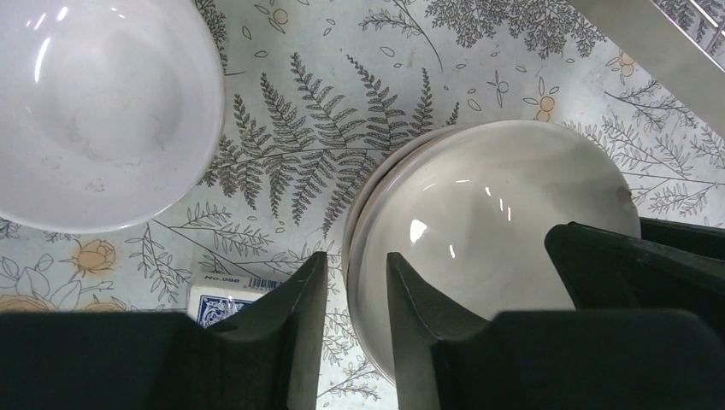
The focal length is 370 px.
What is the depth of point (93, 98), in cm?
17.2
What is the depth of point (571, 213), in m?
0.155
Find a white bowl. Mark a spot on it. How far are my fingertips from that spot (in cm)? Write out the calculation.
Where the fingertips would meet: at (358, 255), depth ≈ 14.9 cm
White bowl: at (512, 178), depth ≈ 16.3 cm
Forward = object depth - fingertip depth = 16.3 - 14.9 = 1.4 cm
Right of the fingertips ≈ 6.8 cm
Down from the fingertips ≈ -3.2 cm
Total distance = sqrt(forward^2 + right^2 + down^2) = sqrt(1.4^2 + 6.8^2 + (-3.2)^2) = 7.6 cm
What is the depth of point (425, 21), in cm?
20.1
